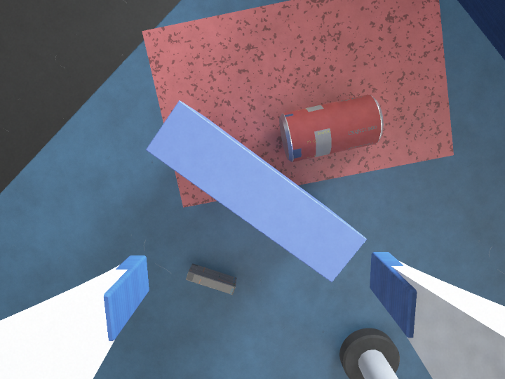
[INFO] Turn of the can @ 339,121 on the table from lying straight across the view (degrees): 12 deg
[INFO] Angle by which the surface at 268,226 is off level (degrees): 0 deg
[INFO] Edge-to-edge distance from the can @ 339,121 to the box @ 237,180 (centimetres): 2.0 centimetres
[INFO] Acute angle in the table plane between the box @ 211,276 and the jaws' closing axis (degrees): 20 deg
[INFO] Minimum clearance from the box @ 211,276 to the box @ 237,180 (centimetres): 11.6 centimetres
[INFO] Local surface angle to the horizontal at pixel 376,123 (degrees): 11 deg
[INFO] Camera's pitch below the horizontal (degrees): 82 deg
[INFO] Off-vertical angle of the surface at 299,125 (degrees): 69 deg
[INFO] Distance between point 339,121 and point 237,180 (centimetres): 16.5 centimetres
